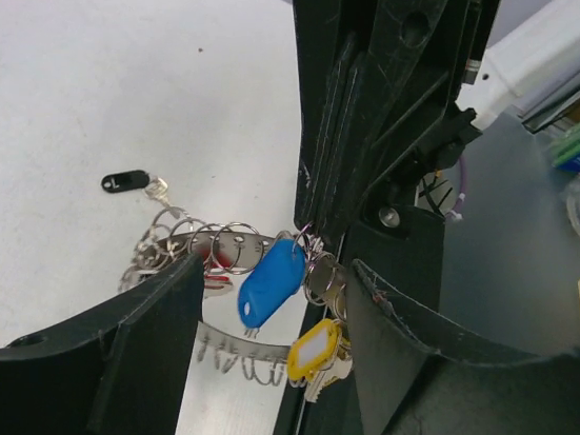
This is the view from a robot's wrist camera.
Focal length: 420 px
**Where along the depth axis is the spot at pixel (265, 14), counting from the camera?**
64.2 cm.

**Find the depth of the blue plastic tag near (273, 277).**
15.8 cm.

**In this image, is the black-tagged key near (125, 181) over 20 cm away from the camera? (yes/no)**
Yes.

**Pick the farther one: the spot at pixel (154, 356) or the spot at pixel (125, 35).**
The spot at pixel (125, 35).

